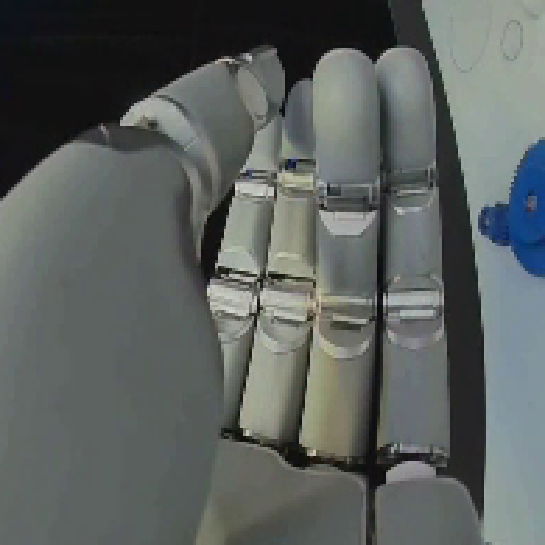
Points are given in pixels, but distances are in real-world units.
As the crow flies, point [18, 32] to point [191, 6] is 0.46 metres.
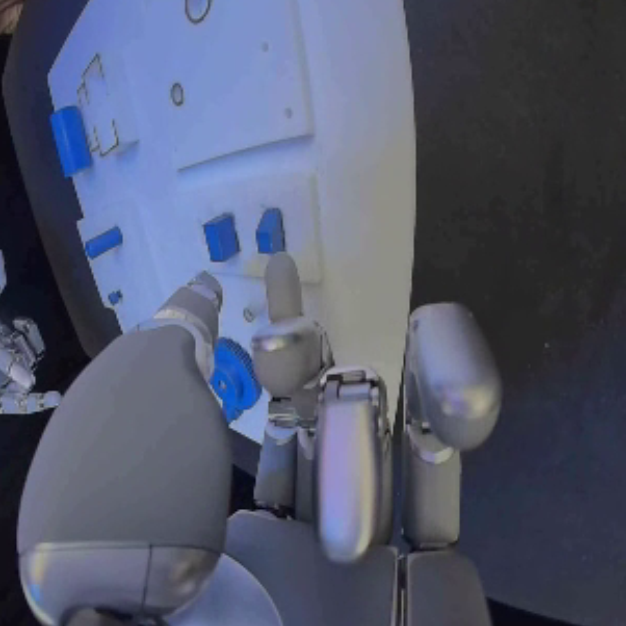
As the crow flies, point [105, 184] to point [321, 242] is 0.24 metres.
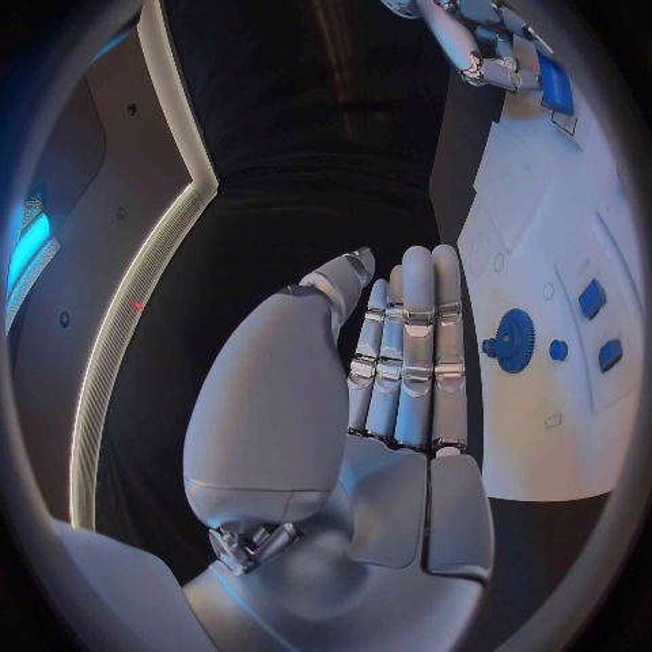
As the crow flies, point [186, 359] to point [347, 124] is 1.41 metres.
